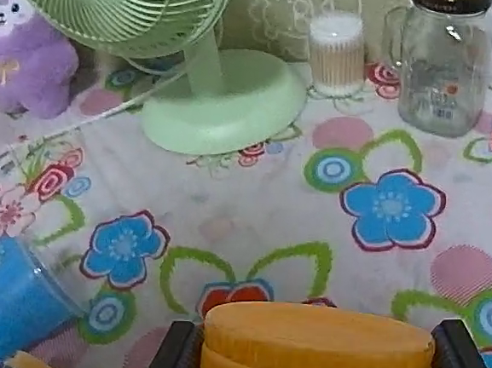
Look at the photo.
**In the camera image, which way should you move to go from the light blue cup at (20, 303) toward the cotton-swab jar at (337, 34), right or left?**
Right

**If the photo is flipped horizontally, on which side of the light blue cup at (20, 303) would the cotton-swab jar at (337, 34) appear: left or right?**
Left

